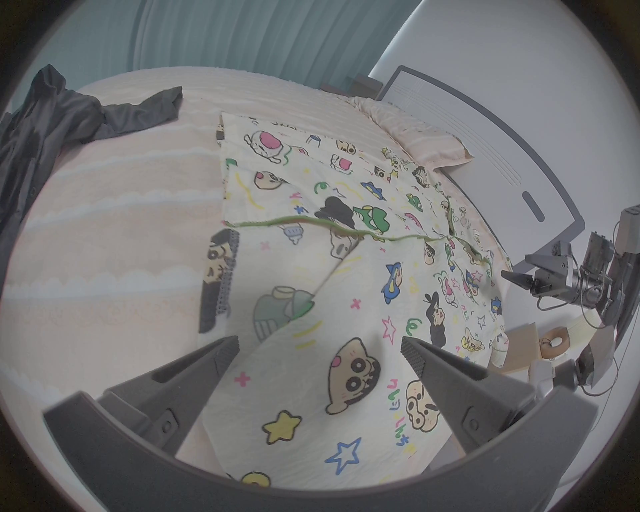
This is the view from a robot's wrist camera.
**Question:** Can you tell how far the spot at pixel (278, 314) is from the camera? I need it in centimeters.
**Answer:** 10.7 centimeters

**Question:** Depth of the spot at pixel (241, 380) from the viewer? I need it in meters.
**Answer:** 0.072 meters

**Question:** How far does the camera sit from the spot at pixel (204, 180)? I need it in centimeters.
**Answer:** 13.6 centimeters

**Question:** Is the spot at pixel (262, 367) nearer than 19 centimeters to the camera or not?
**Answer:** yes

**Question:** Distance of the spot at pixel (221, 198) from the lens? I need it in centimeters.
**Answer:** 13.3 centimeters

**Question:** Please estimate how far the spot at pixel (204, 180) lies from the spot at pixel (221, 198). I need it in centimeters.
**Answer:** 3.0 centimeters

